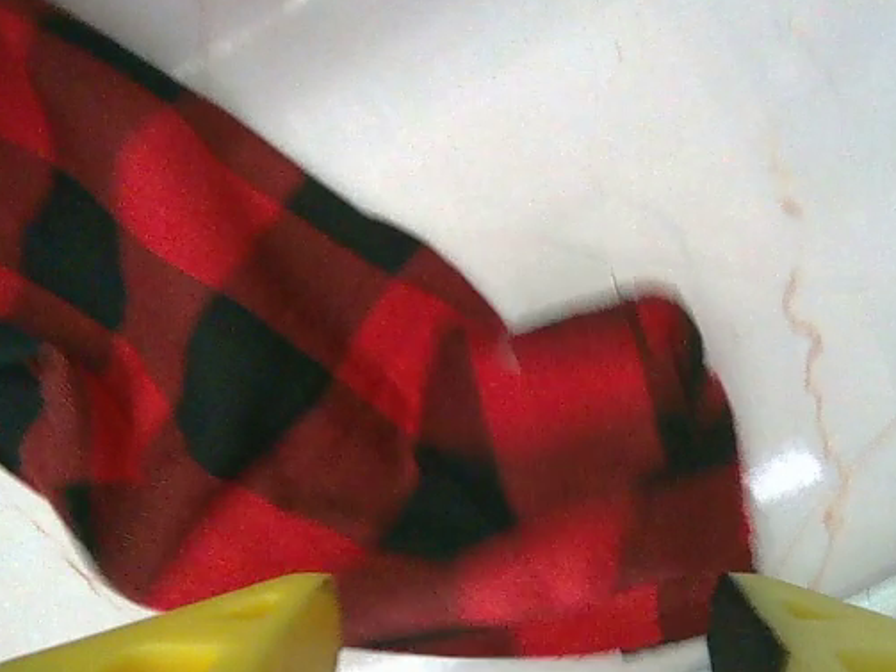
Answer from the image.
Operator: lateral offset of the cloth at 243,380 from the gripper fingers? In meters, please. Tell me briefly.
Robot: From here, 0.079 meters to the left.
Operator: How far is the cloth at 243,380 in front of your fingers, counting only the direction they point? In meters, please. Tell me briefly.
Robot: The cloth at 243,380: 0.101 meters.
